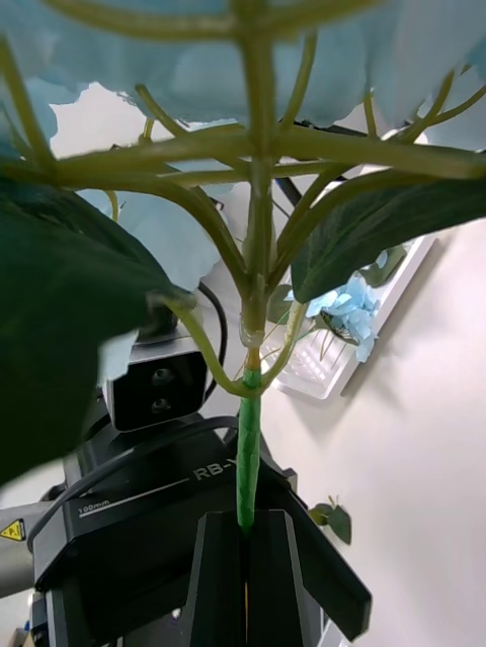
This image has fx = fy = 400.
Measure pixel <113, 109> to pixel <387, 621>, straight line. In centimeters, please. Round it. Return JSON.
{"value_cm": 232}
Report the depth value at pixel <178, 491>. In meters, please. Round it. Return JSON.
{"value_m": 0.18}
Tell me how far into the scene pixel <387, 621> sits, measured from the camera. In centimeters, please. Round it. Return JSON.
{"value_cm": 47}
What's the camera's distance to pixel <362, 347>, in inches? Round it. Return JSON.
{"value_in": 25}
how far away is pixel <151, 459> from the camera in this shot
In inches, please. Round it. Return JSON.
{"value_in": 8}
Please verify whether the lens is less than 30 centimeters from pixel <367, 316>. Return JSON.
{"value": false}
